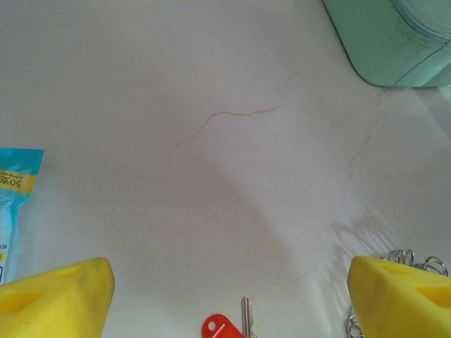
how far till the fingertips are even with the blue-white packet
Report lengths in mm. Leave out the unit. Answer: 99
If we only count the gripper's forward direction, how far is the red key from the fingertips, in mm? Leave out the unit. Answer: 61
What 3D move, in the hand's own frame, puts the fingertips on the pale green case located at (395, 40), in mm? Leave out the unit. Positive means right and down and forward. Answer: +186, -68, +269
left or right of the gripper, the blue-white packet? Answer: left
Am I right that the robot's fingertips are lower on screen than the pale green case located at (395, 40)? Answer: yes
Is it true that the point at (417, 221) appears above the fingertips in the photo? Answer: yes
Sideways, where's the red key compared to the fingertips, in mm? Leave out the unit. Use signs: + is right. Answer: -9
